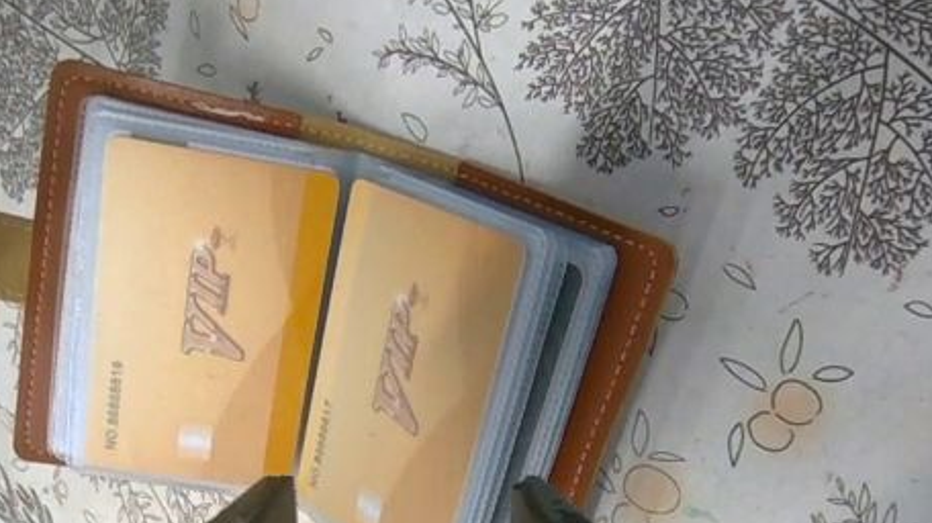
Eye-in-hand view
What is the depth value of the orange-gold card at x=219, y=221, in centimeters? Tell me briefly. The camera sees the orange-gold card at x=219, y=221 at a depth of 21.1 cm.
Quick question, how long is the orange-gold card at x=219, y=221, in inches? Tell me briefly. The actual length of the orange-gold card at x=219, y=221 is close to 3.3 in.
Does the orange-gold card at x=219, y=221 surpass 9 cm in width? No.
